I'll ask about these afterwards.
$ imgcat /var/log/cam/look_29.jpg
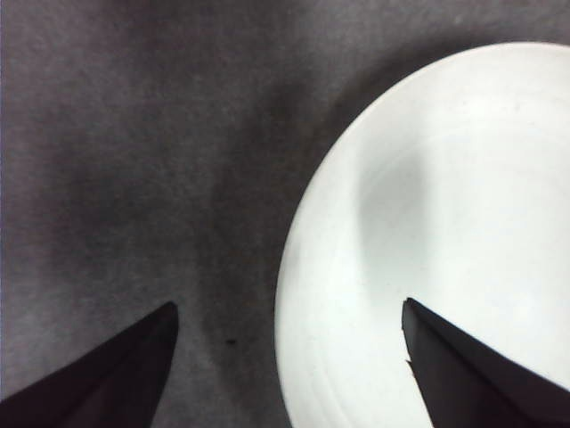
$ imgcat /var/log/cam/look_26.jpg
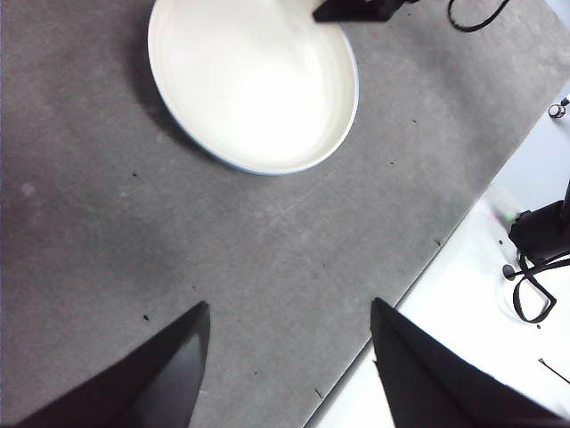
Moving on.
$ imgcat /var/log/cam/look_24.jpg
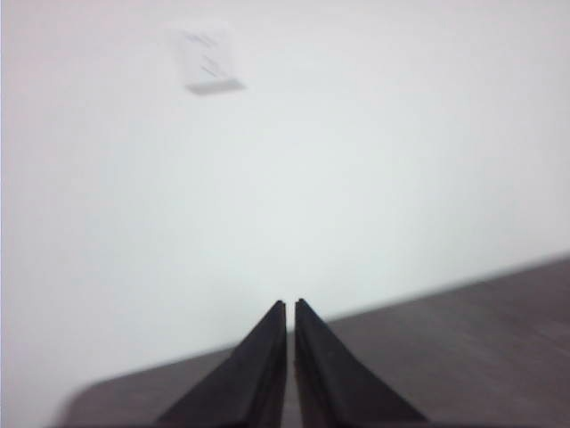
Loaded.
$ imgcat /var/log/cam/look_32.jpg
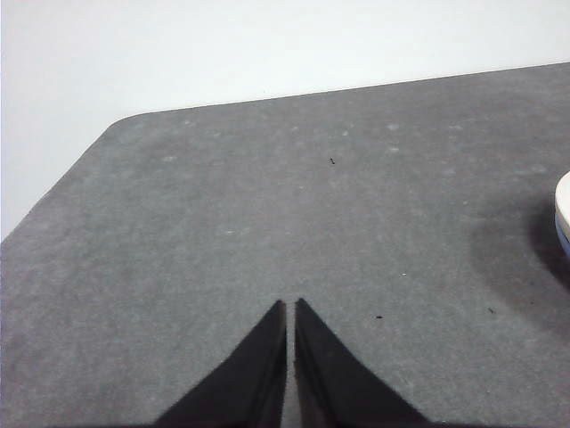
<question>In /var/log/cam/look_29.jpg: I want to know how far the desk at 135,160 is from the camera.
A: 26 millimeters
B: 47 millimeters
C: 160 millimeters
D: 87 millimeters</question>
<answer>C</answer>
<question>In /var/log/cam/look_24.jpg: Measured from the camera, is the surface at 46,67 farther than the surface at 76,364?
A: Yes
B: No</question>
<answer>B</answer>
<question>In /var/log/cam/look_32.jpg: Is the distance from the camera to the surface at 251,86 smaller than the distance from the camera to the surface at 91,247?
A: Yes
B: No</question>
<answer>B</answer>
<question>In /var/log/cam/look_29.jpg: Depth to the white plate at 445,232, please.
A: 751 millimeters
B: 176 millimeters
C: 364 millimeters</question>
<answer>B</answer>
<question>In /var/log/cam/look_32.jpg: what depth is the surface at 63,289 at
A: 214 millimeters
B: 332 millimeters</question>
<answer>B</answer>
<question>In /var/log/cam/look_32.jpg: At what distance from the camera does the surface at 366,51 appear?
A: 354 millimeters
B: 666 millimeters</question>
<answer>B</answer>
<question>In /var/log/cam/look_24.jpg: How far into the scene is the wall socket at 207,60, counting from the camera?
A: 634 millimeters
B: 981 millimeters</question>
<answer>A</answer>
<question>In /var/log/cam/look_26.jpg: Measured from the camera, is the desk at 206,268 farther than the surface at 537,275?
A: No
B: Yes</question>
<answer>A</answer>
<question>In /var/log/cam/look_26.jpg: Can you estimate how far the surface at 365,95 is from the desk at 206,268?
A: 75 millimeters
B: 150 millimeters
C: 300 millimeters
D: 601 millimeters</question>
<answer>C</answer>
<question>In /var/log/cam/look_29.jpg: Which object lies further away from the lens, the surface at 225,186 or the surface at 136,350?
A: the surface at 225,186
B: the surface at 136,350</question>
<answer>A</answer>
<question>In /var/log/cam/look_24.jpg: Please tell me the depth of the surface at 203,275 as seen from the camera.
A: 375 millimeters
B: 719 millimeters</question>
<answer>B</answer>
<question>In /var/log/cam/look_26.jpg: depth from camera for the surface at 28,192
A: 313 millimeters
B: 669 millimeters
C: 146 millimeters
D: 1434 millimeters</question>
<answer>A</answer>
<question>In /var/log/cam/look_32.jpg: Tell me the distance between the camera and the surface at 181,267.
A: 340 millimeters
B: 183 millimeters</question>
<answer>A</answer>
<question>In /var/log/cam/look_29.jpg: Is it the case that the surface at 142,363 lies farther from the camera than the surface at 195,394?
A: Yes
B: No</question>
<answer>B</answer>
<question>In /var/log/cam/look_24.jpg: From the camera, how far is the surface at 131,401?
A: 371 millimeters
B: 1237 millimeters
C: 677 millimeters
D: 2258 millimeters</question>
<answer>C</answer>
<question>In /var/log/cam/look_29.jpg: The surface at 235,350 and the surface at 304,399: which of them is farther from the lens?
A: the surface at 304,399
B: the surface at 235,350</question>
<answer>B</answer>
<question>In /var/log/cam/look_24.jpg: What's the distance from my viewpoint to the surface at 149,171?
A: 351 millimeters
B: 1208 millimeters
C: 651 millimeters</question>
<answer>C</answer>
